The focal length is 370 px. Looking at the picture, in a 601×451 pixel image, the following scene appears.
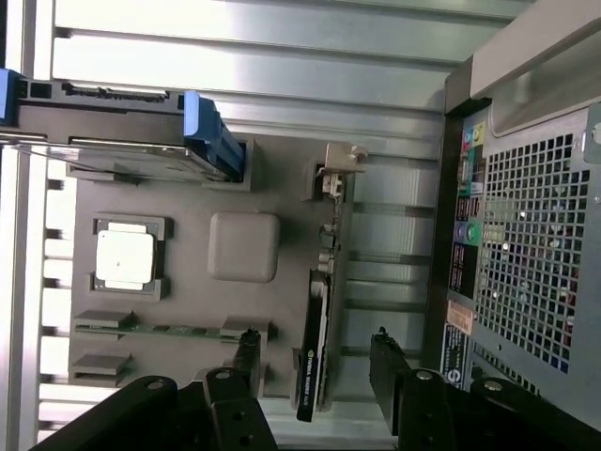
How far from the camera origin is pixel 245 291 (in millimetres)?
296

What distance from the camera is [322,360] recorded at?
0.740 feet

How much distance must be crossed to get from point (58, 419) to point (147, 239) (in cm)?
17.6

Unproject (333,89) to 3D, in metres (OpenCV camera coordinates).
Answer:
(0.027, -0.113, 0.297)

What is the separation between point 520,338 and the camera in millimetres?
200

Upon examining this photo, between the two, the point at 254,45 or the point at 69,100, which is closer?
the point at 69,100

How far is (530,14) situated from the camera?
18.6cm

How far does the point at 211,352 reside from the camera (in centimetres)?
29.5

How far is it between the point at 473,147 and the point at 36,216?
1.129ft

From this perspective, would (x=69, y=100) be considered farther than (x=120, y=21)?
No

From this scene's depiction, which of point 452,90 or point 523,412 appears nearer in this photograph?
point 523,412

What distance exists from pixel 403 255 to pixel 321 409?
0.136m

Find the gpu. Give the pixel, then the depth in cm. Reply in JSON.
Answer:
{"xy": [317, 310], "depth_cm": 22.3}

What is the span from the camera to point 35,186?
0.295m

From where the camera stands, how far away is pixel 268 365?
11.75 inches

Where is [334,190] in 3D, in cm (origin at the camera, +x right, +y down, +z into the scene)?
(2.1, -2.3, 21.7)

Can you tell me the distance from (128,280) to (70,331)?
5.5cm

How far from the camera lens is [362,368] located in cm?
30.7
